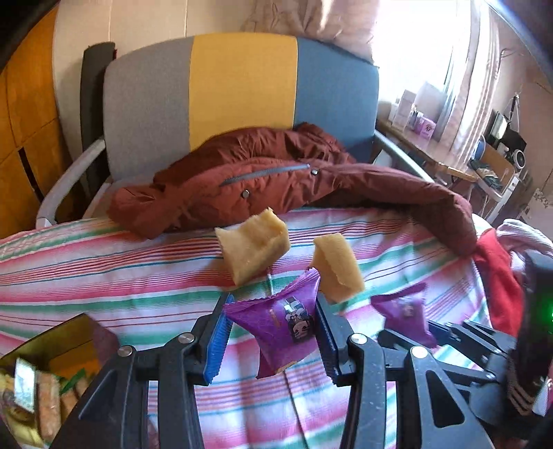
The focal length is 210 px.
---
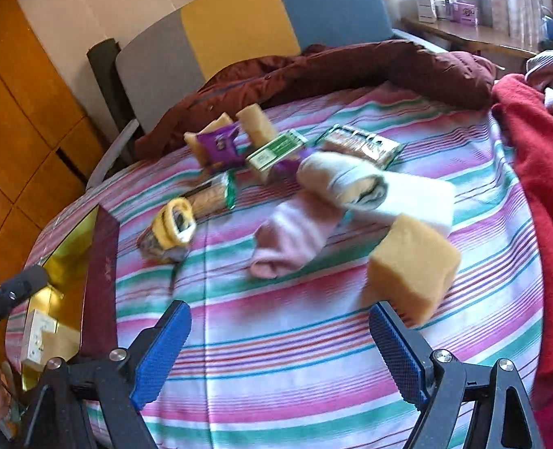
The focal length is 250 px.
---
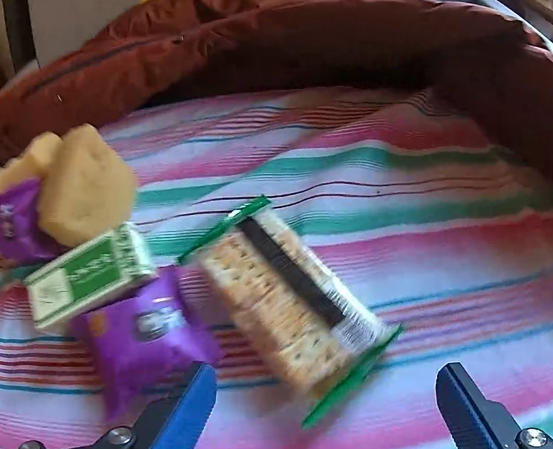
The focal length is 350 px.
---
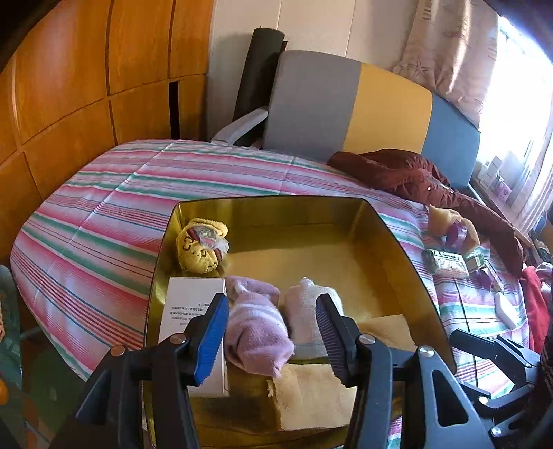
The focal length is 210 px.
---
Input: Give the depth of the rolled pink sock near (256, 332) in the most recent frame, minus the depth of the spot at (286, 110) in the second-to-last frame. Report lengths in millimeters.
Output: -118 millimeters
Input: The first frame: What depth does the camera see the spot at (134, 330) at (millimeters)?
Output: approx. 177 millimeters
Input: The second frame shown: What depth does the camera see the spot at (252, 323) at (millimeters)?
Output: approx. 193 millimeters
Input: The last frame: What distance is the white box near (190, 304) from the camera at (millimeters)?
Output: approx. 150 millimeters
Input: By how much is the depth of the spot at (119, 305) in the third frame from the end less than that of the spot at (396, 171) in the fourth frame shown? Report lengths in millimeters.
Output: 112 millimeters
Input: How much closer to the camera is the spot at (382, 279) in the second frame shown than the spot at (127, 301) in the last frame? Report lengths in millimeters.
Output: 31 millimeters
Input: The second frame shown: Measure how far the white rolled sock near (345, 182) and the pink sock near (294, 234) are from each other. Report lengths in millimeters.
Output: approx. 57 millimeters
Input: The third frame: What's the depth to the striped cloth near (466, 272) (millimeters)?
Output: approx. 157 millimeters
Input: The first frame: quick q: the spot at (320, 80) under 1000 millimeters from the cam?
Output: yep
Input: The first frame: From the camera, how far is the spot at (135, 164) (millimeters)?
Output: approx. 660 millimeters
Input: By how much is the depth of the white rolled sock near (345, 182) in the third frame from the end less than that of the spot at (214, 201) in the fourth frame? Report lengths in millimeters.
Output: 84 millimeters
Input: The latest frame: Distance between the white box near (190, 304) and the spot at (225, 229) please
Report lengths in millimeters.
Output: approx. 112 millimeters
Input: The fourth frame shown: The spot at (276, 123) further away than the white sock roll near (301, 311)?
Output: yep
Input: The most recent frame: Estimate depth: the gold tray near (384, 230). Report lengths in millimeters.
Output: approx. 253 millimeters
